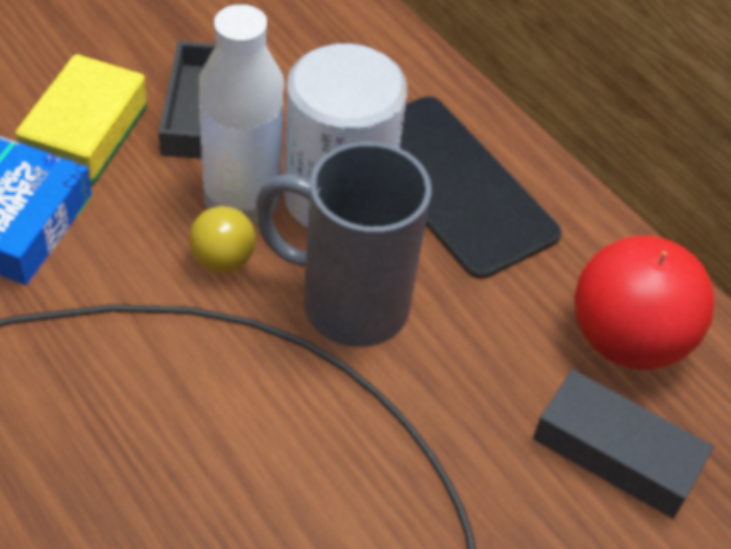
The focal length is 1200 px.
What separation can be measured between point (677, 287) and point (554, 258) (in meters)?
0.117

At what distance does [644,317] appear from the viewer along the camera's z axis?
0.707 m

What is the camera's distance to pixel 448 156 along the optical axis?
85.1cm

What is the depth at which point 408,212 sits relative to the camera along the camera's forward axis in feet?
2.404

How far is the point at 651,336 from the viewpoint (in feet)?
2.328

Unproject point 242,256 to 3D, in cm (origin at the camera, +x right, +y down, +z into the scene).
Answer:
(-7.8, -1.1, 76.1)

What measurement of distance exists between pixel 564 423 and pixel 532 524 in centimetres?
6.0

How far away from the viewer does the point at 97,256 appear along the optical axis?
78.3 cm

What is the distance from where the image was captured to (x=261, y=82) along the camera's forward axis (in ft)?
2.369

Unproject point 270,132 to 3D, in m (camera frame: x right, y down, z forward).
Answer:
(-0.060, -0.089, 0.751)

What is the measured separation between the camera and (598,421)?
70.4cm

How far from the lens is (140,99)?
85.2 centimetres

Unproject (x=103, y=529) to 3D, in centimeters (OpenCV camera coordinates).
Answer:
(-14.7, 14.2, 66.5)

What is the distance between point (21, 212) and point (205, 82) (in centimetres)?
14.9

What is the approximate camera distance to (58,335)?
743 millimetres
